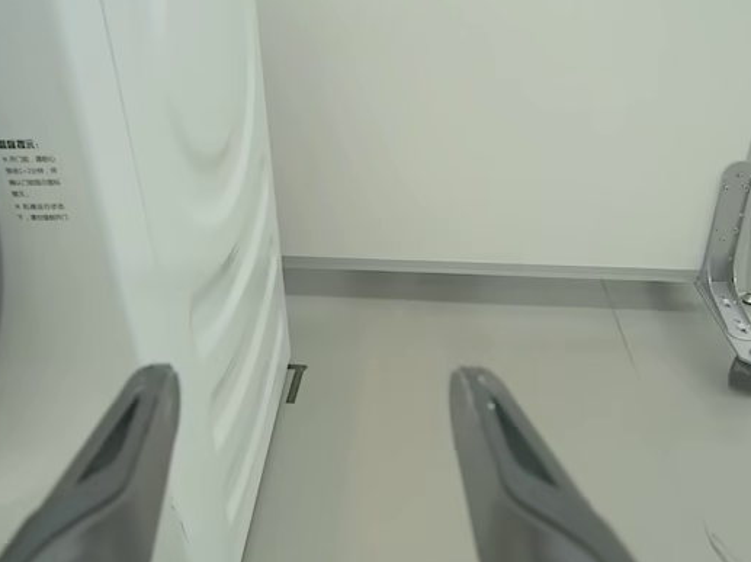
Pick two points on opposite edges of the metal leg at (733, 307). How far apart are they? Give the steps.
Physical size ≈ 24.7 cm
Opposite edges: (720, 192), (744, 391)
Size in pixels = √((744 - 720)² + (391 - 192)²) = 200 px
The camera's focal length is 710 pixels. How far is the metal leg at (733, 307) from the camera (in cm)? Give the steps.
Distance from the camera = focal length × physical size / size in pixels = 710 × 24.7 / 200 = 87.7 cm
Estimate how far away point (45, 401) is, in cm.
44.3
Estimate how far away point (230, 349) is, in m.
0.594
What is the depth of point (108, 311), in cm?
39.8
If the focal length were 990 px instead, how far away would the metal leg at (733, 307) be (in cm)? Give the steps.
Distance from the camera = focal length × physical size / size in pixels = 990 × 24.7 / 200 = 122.3 cm
